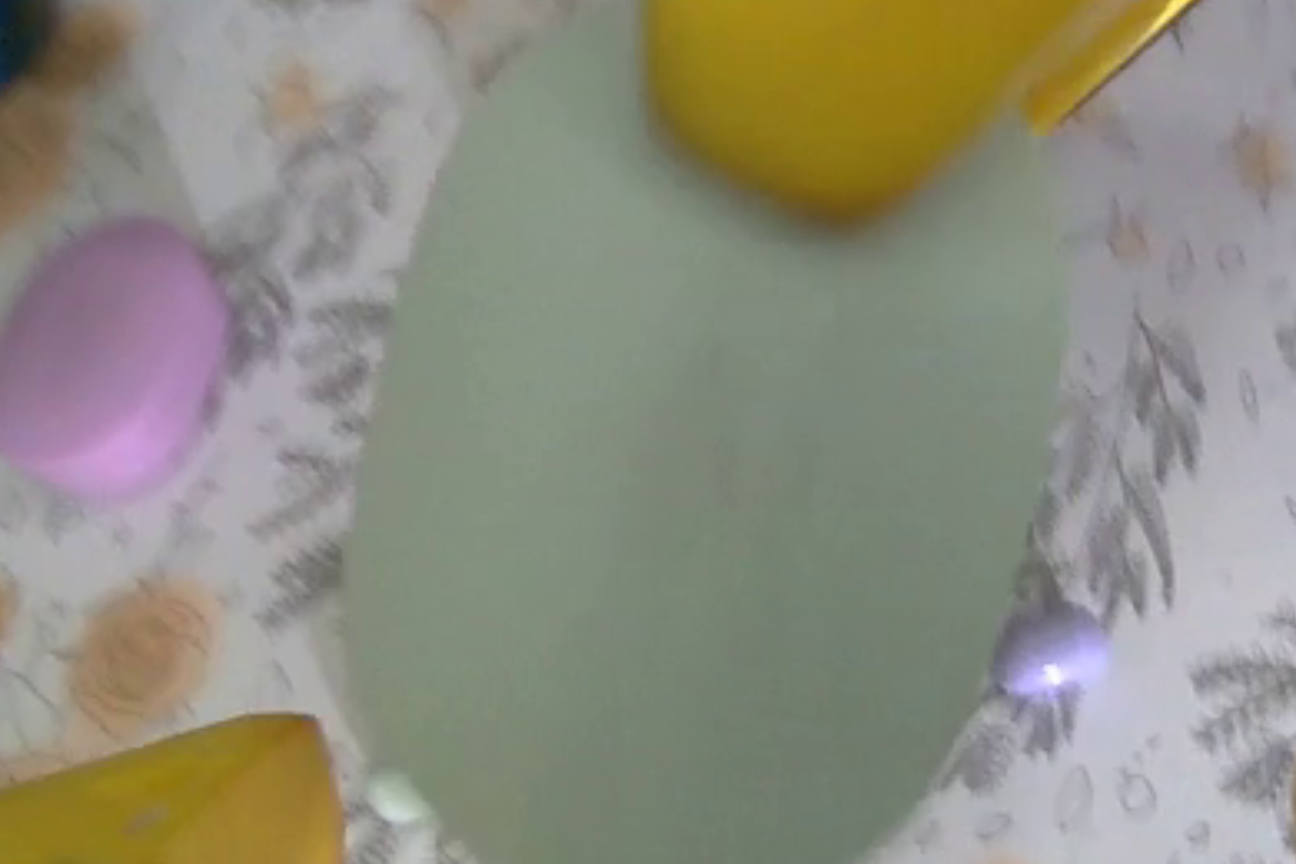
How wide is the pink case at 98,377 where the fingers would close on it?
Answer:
4.4 centimetres.
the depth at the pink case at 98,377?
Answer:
25.9 centimetres.
